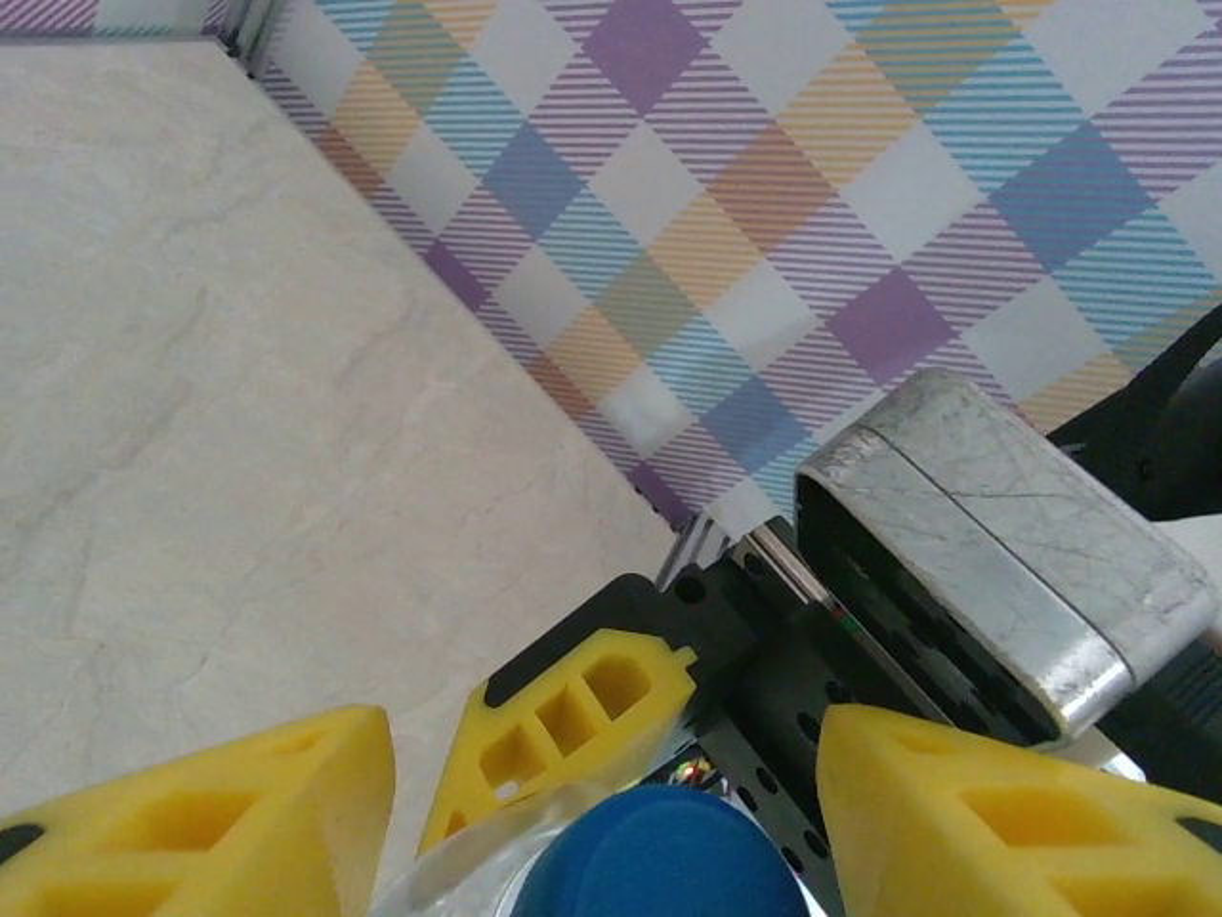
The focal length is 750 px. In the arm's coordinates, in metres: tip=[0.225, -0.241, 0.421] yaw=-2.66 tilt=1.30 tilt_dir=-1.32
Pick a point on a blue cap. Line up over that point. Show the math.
Blue cap: at (667, 860)
Where the gripper would land: (418, 842)
Offset right in the picture ~ 0.006 m
Offset up in the picture ~ -0.013 m
Picture right, in the arm's axes = (cos(yaw), sin(yaw)) = (cos(-2.66), sin(-2.66)) = (-0.886, -0.463)
Picture up, in the arm's axes = (-sin(yaw), cos(yaw)) = (0.463, -0.886)
Move = offset right * picture right + offset up * picture up = 0.006 * (-0.886, -0.463) + (-0.013) * (0.463, -0.886) = (-0.011, 0.009) m
Goal = tip + move = (0.225, -0.241) + (-0.011, 0.009) = (0.214, -0.232) m
Length of the move = sqrt((-0.011)**2 + 0.009**2) = 0.014 m
Lined up before the move (within 0.02 m)? 0.014 < 0.02, so yes
